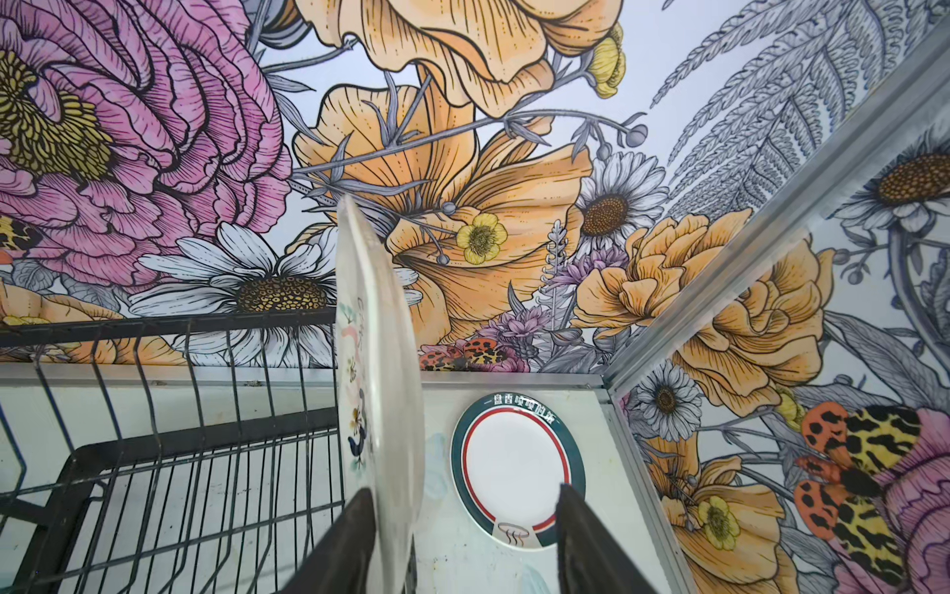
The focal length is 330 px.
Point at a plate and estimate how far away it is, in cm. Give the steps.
Position in the image: (516, 454)
Edge pixels: (479, 526), (550, 410)
Size in pixels = sqrt((550 - 479)^2 + (526 - 410)^2) = 136 px
Actual size: about 19.1 cm
Depth = focal length * actual size / size in pixels = 330 * 19.1 / 136 = 46.3 cm
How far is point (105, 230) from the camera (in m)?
0.319
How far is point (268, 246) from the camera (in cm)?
35.6
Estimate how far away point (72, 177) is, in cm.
28.4
